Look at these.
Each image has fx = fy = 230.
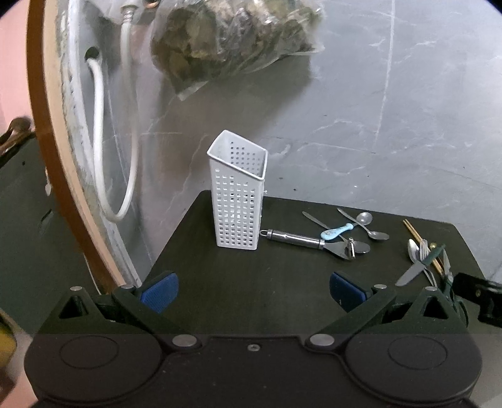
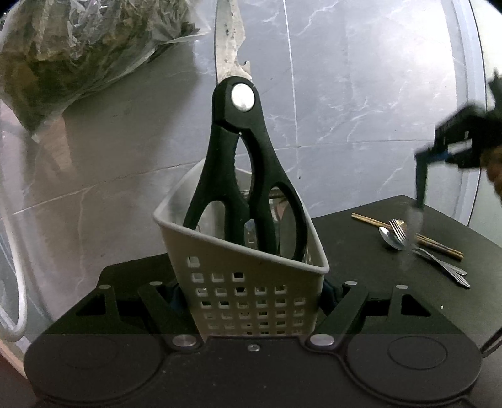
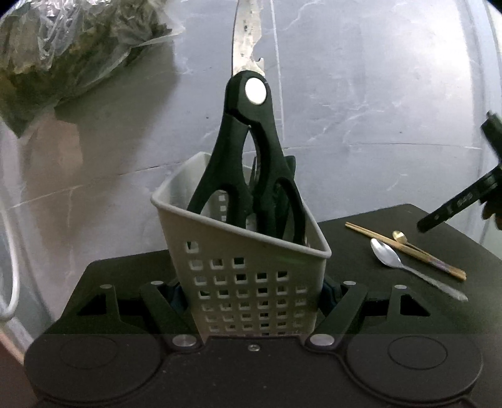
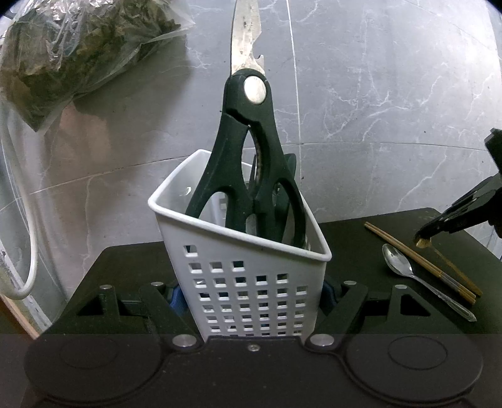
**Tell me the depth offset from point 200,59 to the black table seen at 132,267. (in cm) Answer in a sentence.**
The black table seen at 132,267 sits 5.0 cm further back.

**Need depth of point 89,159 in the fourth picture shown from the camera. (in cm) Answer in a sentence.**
The depth is 32.2 cm.

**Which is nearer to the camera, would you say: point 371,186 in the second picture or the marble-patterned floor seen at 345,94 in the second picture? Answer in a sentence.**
The marble-patterned floor seen at 345,94 in the second picture is closer to the camera.

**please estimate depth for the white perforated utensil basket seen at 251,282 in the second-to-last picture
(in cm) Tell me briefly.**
Depth: 10.4 cm.

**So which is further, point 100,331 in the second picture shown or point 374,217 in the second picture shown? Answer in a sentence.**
It would be point 374,217 in the second picture shown.

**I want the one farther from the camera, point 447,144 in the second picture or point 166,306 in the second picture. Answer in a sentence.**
Point 447,144 in the second picture is deeper.

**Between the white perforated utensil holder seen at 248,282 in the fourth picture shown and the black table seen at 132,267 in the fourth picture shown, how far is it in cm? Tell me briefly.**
Around 29.6 cm.

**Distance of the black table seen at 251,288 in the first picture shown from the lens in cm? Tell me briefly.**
Somewhere near 33.5 cm.

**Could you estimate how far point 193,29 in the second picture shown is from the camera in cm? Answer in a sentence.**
Point 193,29 in the second picture shown sits about 21.3 cm away.

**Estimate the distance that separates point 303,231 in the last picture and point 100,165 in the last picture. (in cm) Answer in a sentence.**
The distance is about 35.7 cm.

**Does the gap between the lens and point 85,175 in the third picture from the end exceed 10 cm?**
Yes

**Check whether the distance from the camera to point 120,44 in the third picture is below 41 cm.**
Yes

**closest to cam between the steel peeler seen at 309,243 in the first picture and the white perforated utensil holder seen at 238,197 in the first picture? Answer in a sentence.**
The white perforated utensil holder sits closer.

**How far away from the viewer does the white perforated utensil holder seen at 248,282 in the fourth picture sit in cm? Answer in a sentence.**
I'd say 10.5 cm.

